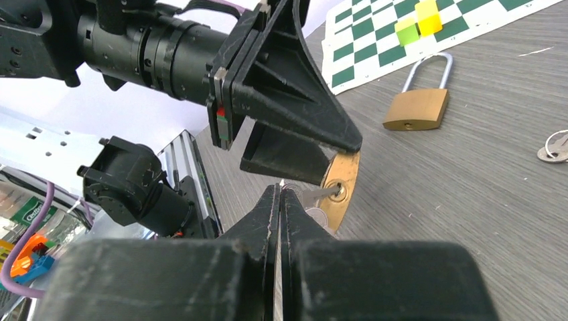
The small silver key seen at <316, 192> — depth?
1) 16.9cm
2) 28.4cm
1
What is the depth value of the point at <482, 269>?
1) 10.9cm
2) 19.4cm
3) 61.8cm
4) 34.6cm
2
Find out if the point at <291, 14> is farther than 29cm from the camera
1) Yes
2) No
2
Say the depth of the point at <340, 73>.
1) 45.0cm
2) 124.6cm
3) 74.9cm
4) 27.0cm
1
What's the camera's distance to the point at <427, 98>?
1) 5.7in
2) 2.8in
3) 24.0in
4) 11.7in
4
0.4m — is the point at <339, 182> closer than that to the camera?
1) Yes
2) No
1
